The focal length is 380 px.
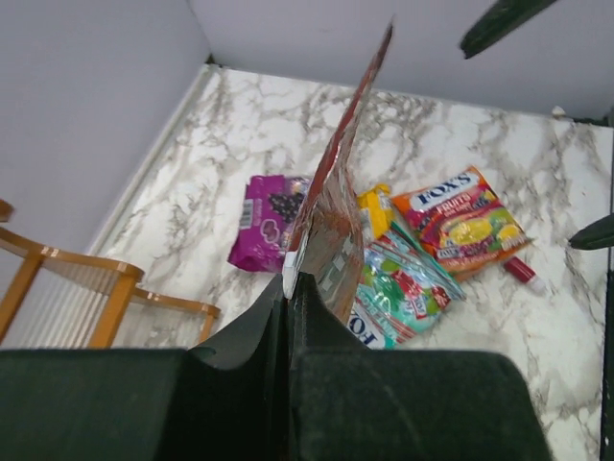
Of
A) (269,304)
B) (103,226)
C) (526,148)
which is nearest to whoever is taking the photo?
(269,304)

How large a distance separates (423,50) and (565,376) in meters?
0.517

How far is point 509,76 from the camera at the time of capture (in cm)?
60.7

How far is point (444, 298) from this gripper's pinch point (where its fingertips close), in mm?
356

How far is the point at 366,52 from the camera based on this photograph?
0.659 m

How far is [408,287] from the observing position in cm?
46.7

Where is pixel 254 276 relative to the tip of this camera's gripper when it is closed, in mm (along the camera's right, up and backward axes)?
(-74, -40, -399)

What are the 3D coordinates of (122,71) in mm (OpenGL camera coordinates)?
(-300, 261, -594)

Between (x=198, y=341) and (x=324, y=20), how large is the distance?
55.4cm

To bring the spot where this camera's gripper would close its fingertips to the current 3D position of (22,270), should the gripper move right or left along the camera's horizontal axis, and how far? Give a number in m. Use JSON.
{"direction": "left", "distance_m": 0.312}

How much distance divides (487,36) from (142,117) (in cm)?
64.3

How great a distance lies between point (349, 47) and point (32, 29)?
467mm

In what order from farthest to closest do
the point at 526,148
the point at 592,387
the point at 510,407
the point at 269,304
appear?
the point at 526,148 > the point at 592,387 > the point at 269,304 > the point at 510,407

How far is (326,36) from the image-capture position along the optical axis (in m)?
0.660

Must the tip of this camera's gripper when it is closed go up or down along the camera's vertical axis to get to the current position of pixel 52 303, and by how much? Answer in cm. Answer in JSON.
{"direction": "down", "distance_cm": 6.4}

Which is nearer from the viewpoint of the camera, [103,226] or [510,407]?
[510,407]

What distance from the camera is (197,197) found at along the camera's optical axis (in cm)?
62.5

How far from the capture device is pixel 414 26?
0.587m

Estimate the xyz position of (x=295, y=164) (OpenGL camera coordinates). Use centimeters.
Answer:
(-2.6, 11.8, -62.6)

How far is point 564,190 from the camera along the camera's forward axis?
54.1 centimetres

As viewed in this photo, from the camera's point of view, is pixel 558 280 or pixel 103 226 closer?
pixel 558 280

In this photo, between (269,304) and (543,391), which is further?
(543,391)

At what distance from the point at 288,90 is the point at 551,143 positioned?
17.78 inches

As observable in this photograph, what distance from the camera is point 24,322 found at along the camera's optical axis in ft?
1.354

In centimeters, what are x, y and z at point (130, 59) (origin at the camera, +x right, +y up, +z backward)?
(-29.2, 28.6, -60.4)

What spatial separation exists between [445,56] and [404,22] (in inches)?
3.46

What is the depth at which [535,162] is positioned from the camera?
567 mm
